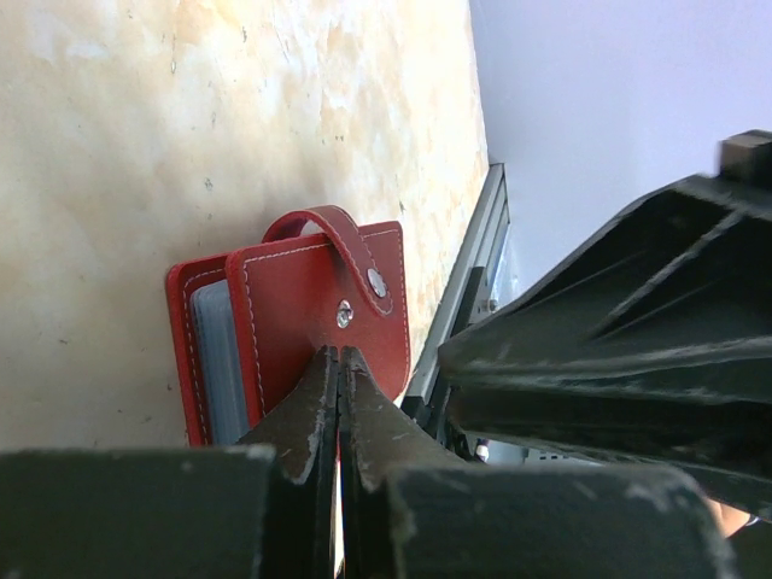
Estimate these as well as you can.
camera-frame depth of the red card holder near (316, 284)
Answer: about 144 millimetres
